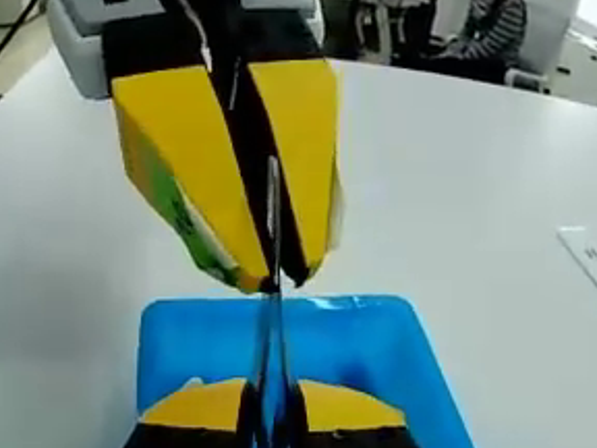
the spot at pixel (x=506, y=252) depth value (inches): 13.3
viewer distance to the spot at pixel (x=517, y=9) (inches): 66.1
depth of the spot at pixel (x=30, y=156) (inches): 13.1
